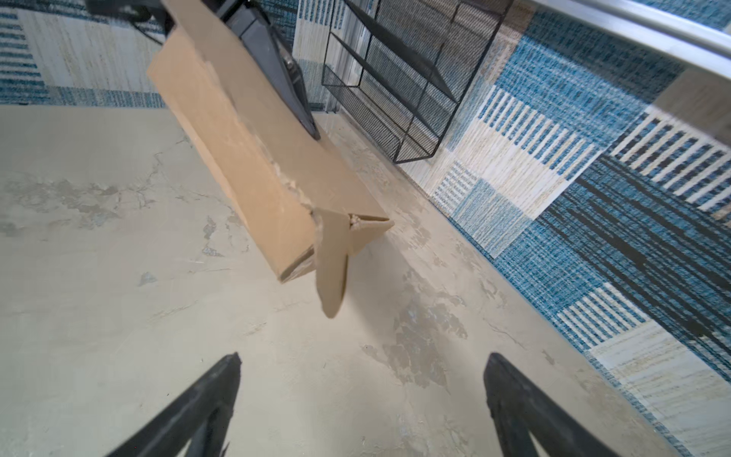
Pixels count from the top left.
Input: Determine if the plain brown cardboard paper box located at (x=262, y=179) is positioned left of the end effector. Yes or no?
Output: yes
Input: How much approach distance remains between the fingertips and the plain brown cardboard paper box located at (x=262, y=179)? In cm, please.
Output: Around 6.6 cm forward.
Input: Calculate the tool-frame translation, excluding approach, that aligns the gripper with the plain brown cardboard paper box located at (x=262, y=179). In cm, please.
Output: The gripper should go 4.8 cm left and 4.8 cm up.
